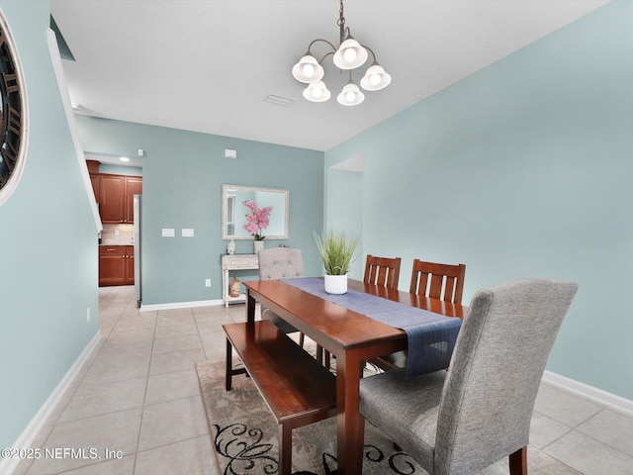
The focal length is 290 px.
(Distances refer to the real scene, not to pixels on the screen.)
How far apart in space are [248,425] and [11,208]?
5.37 ft

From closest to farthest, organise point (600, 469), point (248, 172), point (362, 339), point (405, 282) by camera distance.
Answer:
point (362, 339), point (600, 469), point (405, 282), point (248, 172)

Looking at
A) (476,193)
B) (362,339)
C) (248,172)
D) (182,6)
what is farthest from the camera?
(248,172)

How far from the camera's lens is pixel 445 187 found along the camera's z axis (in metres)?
3.12

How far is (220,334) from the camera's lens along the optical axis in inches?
130

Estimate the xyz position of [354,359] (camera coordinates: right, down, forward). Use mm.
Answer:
(144, 461, 1109)

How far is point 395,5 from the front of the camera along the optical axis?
2016 mm

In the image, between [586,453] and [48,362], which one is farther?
[48,362]

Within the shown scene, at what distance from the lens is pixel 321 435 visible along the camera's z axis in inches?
63.4

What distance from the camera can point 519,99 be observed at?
2.48m

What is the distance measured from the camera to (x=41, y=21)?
69.8 inches

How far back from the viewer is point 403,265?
362 cm

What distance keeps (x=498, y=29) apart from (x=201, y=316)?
14.3 feet

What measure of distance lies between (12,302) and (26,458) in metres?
0.77

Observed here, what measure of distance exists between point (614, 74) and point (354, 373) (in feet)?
8.51

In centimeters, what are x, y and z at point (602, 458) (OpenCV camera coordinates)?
(144, 111, 148)

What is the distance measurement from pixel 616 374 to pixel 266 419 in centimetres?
230

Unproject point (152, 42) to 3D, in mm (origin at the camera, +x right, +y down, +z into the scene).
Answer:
(-1347, -1608, 2420)

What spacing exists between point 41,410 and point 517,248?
349 centimetres

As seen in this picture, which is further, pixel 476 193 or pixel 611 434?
pixel 476 193

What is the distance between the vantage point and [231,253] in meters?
4.76

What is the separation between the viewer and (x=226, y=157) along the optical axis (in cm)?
478

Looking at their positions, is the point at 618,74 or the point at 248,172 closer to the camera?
the point at 618,74
